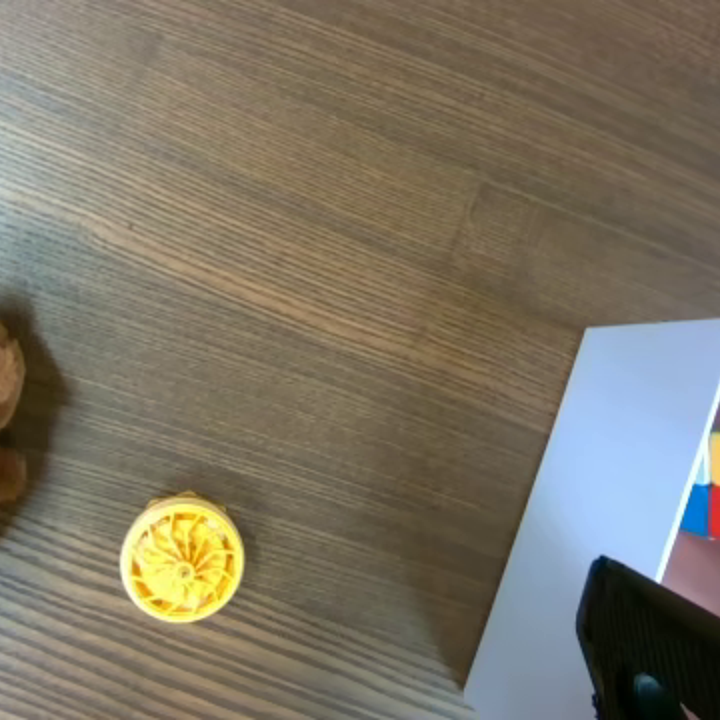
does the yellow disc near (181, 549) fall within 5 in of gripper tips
No
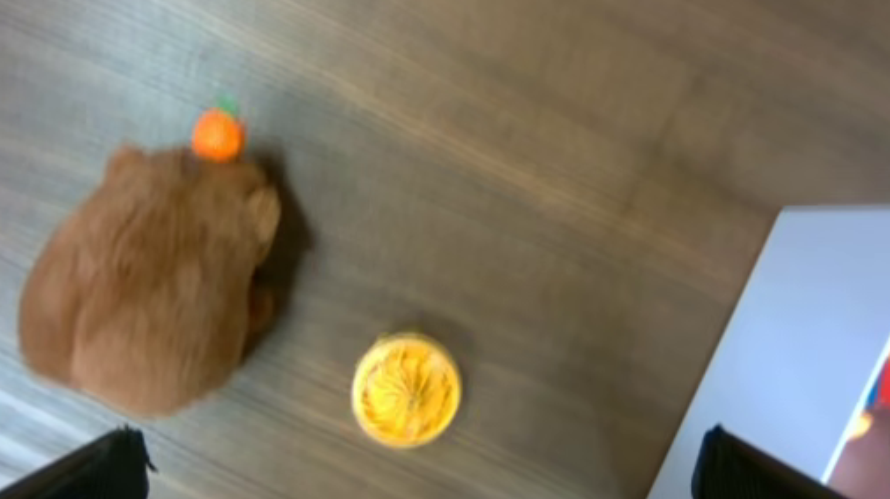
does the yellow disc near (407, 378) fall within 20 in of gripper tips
Yes
